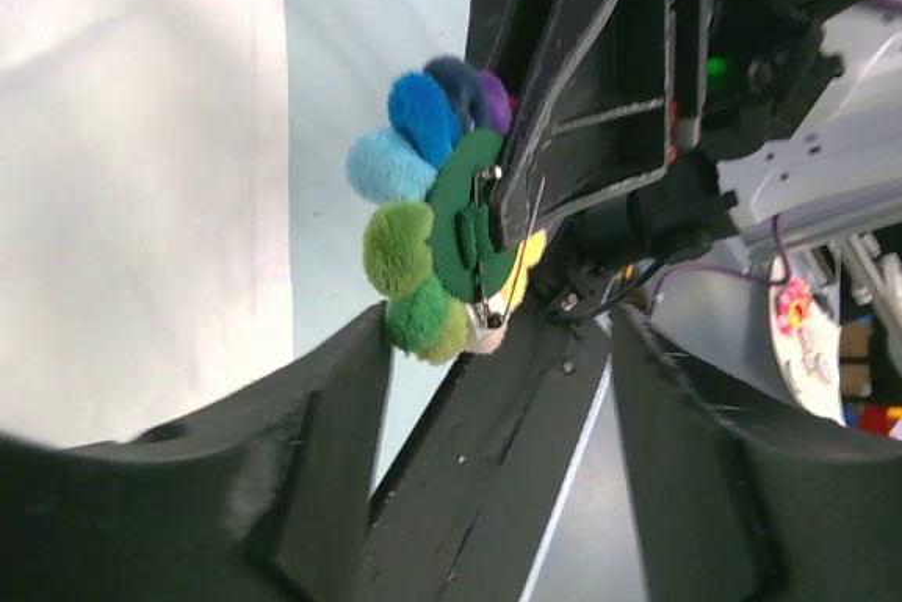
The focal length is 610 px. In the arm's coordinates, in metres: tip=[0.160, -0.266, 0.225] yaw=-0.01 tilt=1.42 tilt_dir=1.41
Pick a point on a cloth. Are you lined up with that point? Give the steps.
Cloth: pixel (147, 290)
Going straight down, the gripper lands at: (490, 320)
Error right in the image ≈ -0.034 m
Error up in the image ≈ 0.066 m
Image right, in the arm's axes = (cos(yaw), sin(yaw)) = (cos(-0.01), sin(-0.01)) = (1.000, -0.010)
Image up, in the arm's axes = (-sin(yaw), cos(yaw)) = (0.010, 1.000)
Move = error right × image right + error up × image up = -0.034 × (1.000, -0.010) + 0.066 × (0.010, 1.000) = (-0.033, 0.066) m
Goal = tip + move = (0.160, -0.266) + (-0.033, 0.066) = (0.127, -0.200) m
Length of the move = √((-0.033)² + 0.066²) = 0.074 m
Lined up (within 0.02 m)? 0.074 ≥ 0.02, so no
